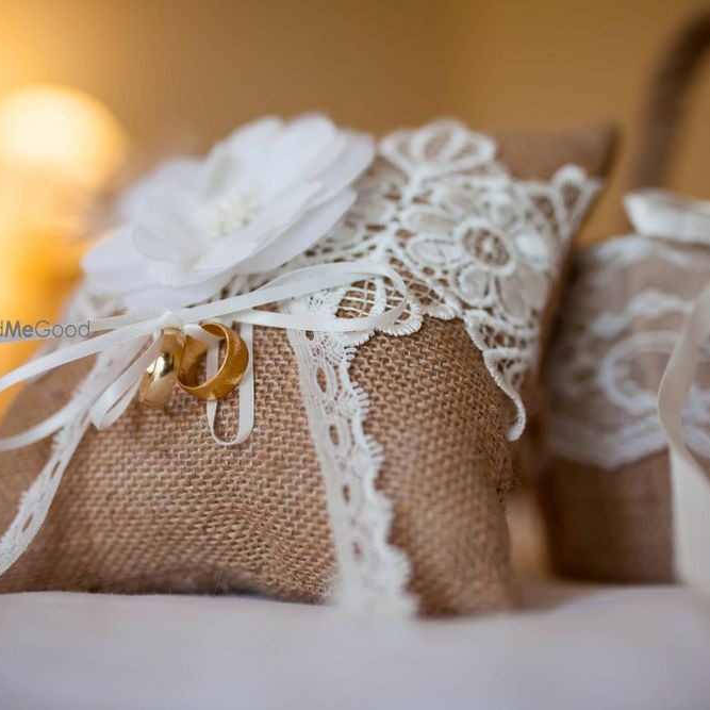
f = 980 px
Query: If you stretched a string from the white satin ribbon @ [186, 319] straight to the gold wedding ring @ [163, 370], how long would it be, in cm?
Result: 1.5 cm
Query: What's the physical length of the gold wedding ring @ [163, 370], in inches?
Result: 0.8 in
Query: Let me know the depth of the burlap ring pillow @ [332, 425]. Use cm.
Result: 24.7 cm
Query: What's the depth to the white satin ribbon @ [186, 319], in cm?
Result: 26.2 cm
